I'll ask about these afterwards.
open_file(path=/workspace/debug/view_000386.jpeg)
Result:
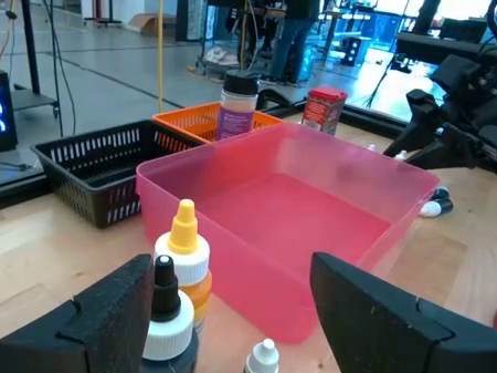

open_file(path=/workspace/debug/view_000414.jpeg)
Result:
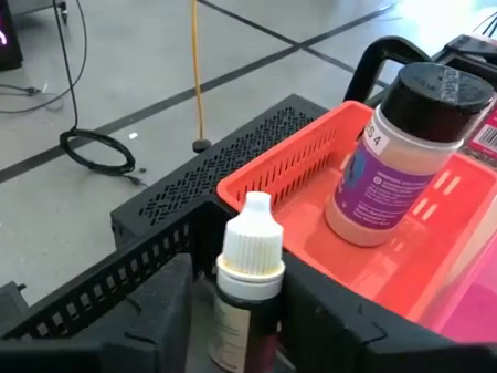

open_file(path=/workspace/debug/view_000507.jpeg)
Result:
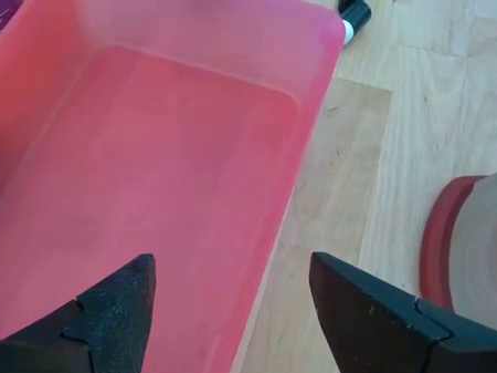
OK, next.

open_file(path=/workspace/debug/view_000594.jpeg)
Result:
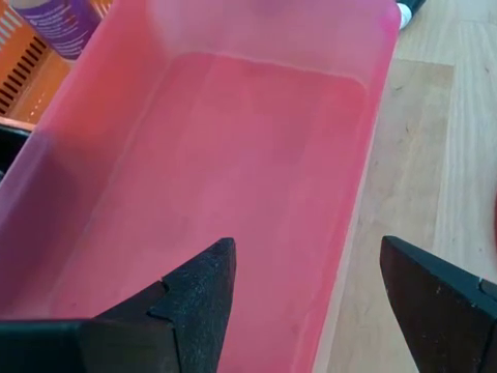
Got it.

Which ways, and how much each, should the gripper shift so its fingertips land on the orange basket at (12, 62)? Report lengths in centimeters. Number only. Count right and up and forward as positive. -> [-22.6, 6.1, 19.4]
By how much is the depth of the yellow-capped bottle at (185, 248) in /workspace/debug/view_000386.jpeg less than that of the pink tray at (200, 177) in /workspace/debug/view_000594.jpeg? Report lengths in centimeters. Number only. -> 7.2
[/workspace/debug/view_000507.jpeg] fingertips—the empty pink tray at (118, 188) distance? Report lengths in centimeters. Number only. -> 14.6
